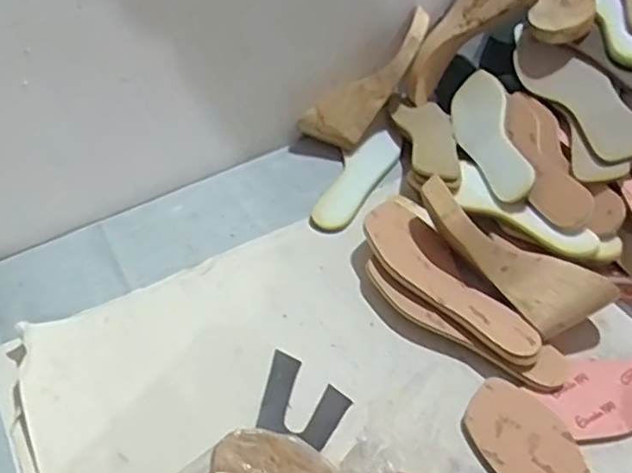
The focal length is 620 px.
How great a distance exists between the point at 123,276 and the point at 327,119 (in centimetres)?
34.5

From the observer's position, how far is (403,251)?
0.705 meters

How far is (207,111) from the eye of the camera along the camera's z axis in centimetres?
78.0

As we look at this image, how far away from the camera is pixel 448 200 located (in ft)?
2.187

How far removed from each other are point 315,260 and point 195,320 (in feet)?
0.543

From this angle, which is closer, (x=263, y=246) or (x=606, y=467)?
(x=606, y=467)

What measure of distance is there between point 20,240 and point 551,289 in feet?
1.940

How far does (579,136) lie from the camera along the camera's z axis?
28.99 inches

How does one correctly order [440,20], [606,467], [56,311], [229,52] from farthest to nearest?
[440,20] → [229,52] → [56,311] → [606,467]

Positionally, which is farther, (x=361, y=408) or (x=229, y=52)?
(x=229, y=52)

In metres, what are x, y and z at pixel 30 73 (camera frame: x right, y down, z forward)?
(-0.284, -0.162, 0.616)

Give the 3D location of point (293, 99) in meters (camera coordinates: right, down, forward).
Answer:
(-0.029, -0.182, 0.830)

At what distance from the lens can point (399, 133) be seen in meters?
0.876

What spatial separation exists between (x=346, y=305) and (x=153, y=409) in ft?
0.795

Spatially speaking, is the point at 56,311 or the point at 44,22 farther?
the point at 56,311

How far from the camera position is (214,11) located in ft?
2.396

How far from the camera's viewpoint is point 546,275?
2.140 feet

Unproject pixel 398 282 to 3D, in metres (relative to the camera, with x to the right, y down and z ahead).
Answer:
(0.091, 0.051, 0.687)

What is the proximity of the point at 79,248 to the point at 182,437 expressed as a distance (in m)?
0.283

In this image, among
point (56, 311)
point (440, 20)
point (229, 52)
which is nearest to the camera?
point (56, 311)

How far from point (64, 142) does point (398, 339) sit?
420 millimetres

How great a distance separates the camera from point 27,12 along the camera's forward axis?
23.15 inches

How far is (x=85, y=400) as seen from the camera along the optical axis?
2.026ft
